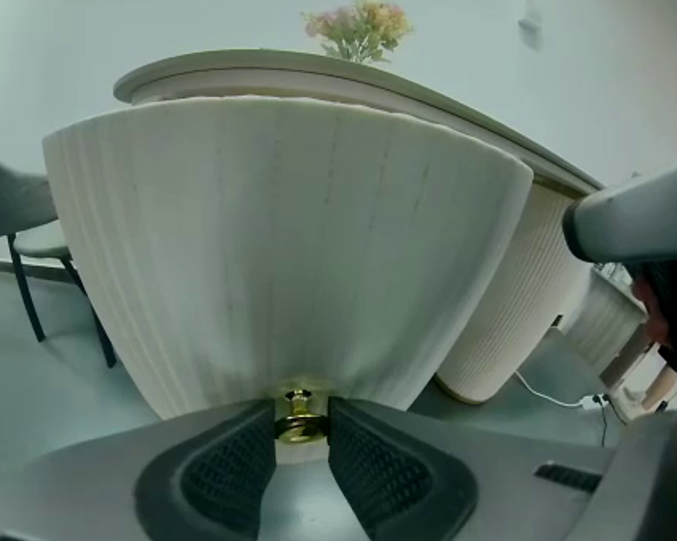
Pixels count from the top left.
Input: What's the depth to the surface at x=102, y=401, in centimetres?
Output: The surface at x=102, y=401 sits about 51.4 cm away.
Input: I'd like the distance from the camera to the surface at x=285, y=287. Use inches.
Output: Its depth is about 3.1 in.
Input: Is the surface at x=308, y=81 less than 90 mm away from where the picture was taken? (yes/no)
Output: no
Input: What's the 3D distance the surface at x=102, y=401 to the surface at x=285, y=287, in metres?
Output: It's about 0.983 m.
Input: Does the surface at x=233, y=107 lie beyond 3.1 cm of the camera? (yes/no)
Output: yes
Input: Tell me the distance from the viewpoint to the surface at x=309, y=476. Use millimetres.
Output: I'd say 563 mm.
